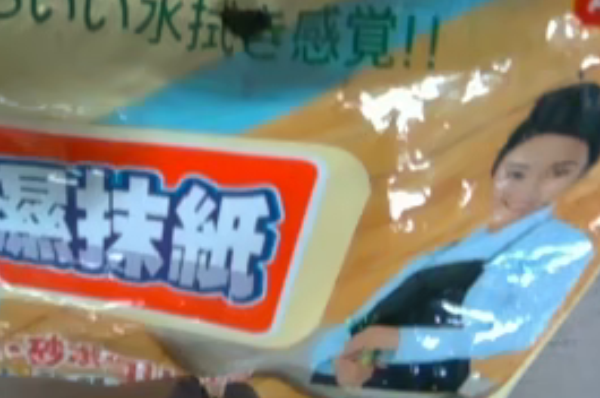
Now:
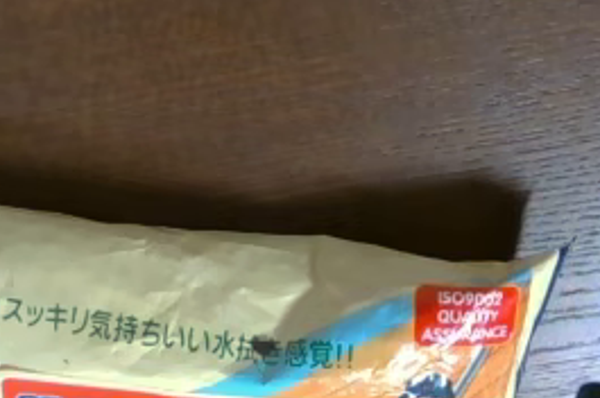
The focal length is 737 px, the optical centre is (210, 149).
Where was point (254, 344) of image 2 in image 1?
[227, 17]
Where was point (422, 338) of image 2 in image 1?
[589, 6]
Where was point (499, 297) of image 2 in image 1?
out of view
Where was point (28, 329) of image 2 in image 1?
out of view
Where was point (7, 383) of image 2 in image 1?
out of view
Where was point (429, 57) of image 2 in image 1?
out of view
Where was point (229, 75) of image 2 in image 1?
out of view
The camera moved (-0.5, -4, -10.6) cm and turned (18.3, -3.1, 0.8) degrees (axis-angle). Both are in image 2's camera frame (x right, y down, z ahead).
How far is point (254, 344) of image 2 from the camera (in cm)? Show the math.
Same point in image 1: (227, 17)
Lens distortion: small
With the camera's turn undone = (227, 17) rotated by (-18.3, 3.1, -0.8) degrees = (267, 254)
Shift in y = 254 - 344 = -90 px
Pixels from centre = 254 - 149 = 105 px
Depth = (focal length * move down - pixels from centre * move ahead) / shift = (737 * (-4) - 105 * (-10.6)) / (-90) = (-2948 - (-1113)) / (-90) = -1835 / (-90) = 20.4 cm
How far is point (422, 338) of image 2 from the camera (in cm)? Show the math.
Same point in image 1: (589, 6)
Lens distortion: small
With the camera's turn undone = (589, 6) rotated by (-18.3, 3.1, -0.8) degrees = (636, 237)
Shift in x = 636 - 422 = 214 px
Pixels from centre = 636 - 210 = 426 px
Depth = (focal length * move right - pixels from centre * move ahead) / shift = (737 * (-0.5) - 426 * (-10.6)) / 214 = (-368.5 - (-4515.6)) / 214 = 4147.1 / 214 = 19.4 cm
